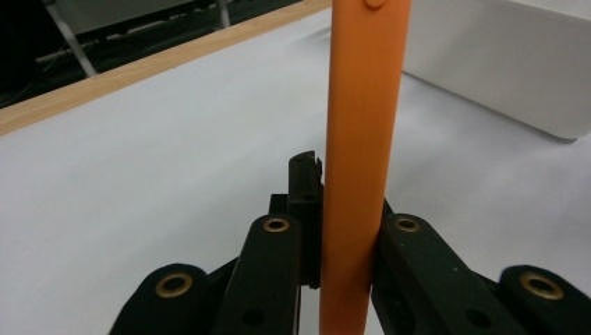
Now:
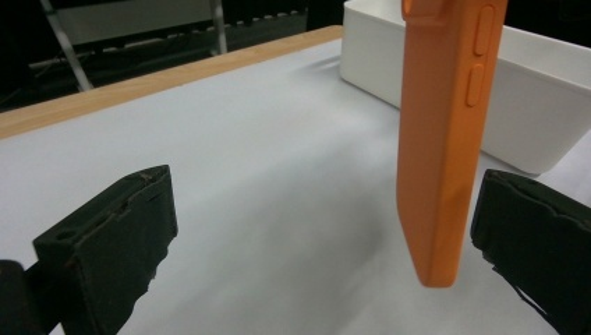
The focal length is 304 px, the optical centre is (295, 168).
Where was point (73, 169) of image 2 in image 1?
[66, 164]
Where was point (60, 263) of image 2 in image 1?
on the gripper
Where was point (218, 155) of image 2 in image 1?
[215, 140]
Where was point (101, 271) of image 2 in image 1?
on the gripper
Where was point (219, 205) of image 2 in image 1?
[218, 194]
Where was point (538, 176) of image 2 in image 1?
[574, 142]
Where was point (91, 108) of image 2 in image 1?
[85, 98]
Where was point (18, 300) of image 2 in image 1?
on the gripper
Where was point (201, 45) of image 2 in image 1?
[204, 24]
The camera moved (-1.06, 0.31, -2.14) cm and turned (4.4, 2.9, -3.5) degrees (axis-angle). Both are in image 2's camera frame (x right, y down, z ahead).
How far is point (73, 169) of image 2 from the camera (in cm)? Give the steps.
Match in image 1: (66, 164)
Lens distortion: small
Without the rotation = (66, 164) rotated by (-4.4, -2.9, 3.5) degrees = (41, 173)
Shift in x = 41 - 73 = -32 px
Pixels from centre = 41 - 295 = -254 px
Depth = (focal length · move right - pixels from centre · move ahead) / shift = (304 · (-1.06) - (-254) · (-2.14)) / (-32) = (-322.24 - 543.56) / (-32) = -865.8 / (-32) = 27.1 cm
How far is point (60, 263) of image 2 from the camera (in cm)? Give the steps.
Match in image 1: it moves with the camera, so can't triangulate
Depth by eye ≈ 5.3 cm
